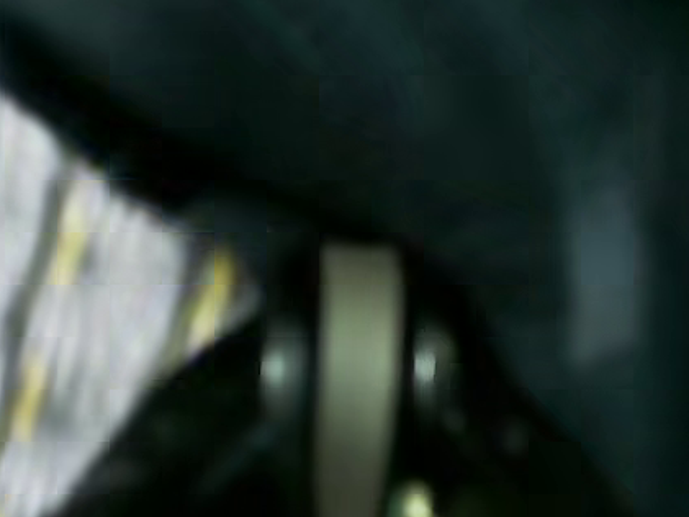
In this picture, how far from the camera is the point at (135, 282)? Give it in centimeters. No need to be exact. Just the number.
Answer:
16
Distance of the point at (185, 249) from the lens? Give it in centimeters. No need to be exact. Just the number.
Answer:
16
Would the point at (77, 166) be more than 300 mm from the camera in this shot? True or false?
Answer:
False
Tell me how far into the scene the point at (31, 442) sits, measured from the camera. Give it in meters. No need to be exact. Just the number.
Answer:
0.16
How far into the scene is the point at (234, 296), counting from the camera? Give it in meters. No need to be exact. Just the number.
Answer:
0.16
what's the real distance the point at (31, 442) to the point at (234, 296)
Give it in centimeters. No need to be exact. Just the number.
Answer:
5
